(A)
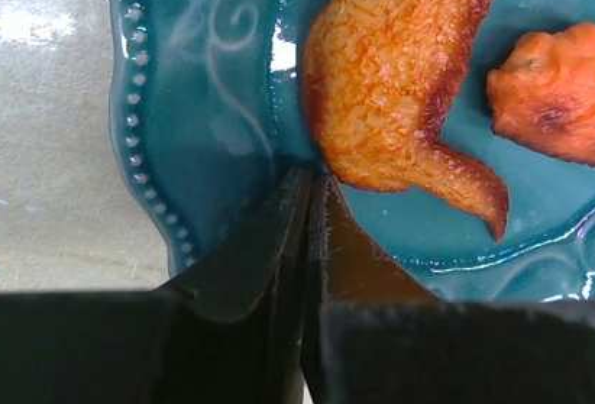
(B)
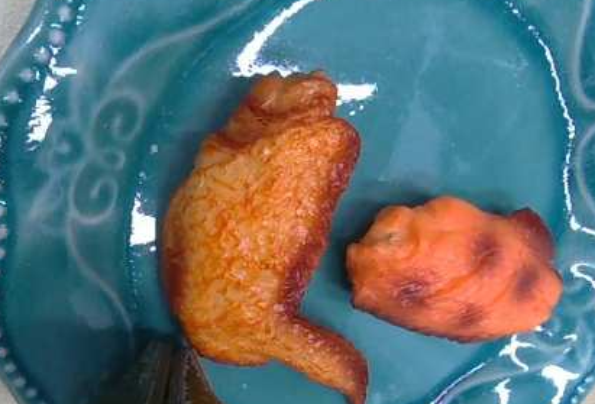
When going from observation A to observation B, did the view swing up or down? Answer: Up
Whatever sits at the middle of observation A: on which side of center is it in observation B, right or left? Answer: Left
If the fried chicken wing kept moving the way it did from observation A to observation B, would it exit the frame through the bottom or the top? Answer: The bottom
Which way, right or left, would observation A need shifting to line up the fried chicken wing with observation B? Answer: Left
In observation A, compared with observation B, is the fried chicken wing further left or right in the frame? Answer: Right
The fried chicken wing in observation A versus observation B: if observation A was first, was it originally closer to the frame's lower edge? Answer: No
